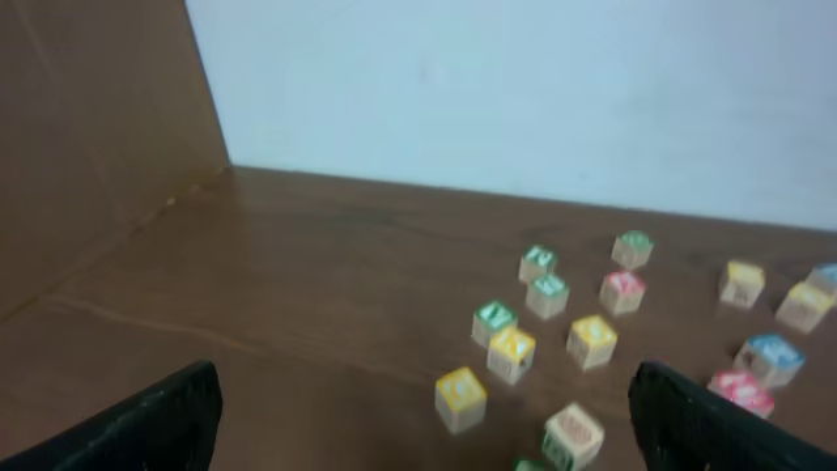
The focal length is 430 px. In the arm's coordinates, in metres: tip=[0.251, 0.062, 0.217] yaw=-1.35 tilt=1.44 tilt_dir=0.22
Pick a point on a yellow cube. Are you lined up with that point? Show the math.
Yellow cube: at (591, 344)
Spot straight below the gripper: below the image
Offset right in the image: about 0.145 m
Offset up in the image: about 0.188 m
Image right, in the arm's axes = (cos(yaw), sin(yaw)) = (cos(-1.35), sin(-1.35)) = (0.219, -0.976)
Image up, in the arm's axes = (-sin(yaw), cos(yaw)) = (0.976, 0.219)
Move = offset right * image right + offset up * image up = 0.145 * (0.219, -0.976) + 0.188 * (0.976, 0.219) = (0.215, -0.100) m
New position = tip + move = (0.251, 0.062) + (0.215, -0.100) = (0.466, -0.038) m
Distance to move = sqrt(0.215^2 + (-0.100)^2) = 0.237 m
Lined up (within 0.02 m)? 0.237 >= 0.02, so no
